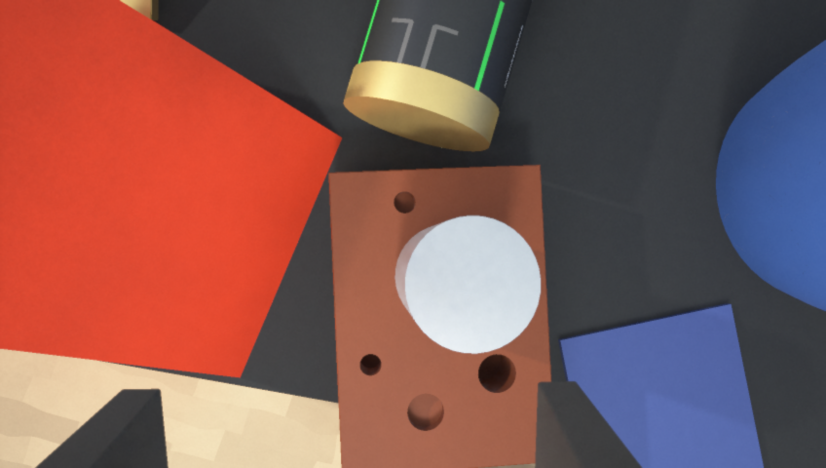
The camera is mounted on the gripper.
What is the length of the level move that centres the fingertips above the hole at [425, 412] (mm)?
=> around 44 mm
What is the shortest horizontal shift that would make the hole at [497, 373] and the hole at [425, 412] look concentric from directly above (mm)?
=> around 34 mm
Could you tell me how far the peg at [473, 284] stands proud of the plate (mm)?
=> around 65 mm
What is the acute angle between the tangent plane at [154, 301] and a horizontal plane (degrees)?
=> around 48 deg
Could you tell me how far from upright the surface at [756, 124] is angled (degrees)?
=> around 9 deg
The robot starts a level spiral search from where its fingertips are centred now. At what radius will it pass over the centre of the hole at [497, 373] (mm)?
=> around 61 mm
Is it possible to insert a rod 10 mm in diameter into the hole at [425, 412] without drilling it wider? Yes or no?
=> yes
